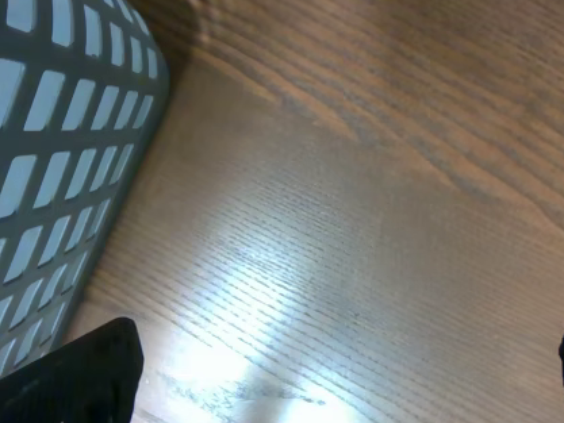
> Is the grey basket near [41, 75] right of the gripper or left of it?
Hmm, left.
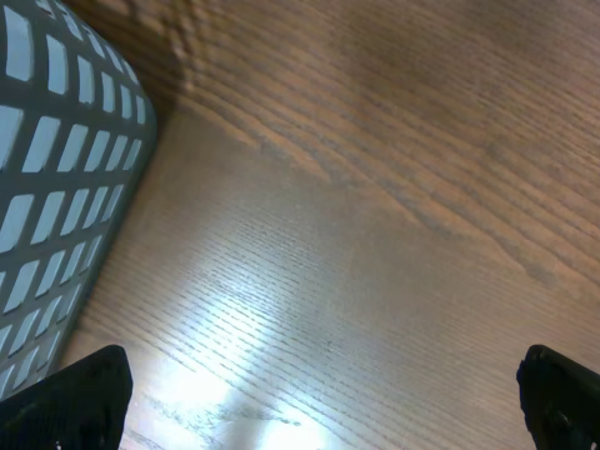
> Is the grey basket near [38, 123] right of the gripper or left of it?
Hmm, left.
